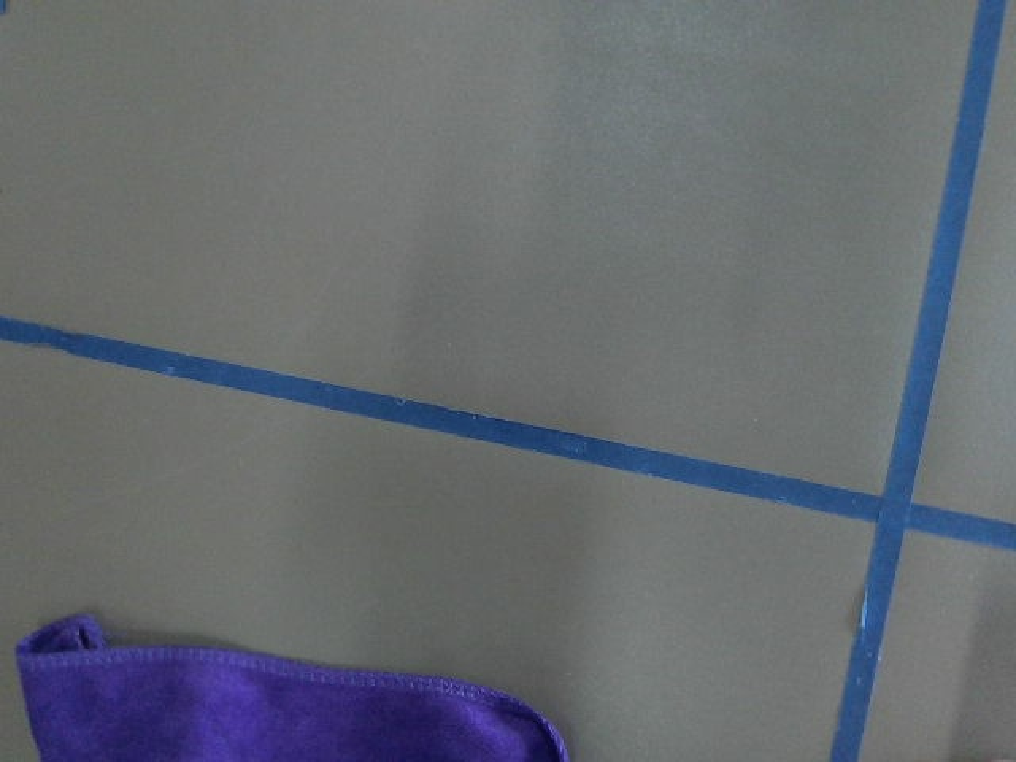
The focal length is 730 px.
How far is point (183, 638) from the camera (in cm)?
30.1
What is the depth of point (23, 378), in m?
0.310
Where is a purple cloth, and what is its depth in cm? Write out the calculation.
Pixel: (164, 702)
Edges: (24, 688), (491, 688)
Size in pixels = 491 - 24 = 467 px
Real size ~ 18.7 cm
Depth = focal length * real size / size in pixels = 730 * 18.7 / 467 = 29.2 cm
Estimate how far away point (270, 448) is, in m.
0.298
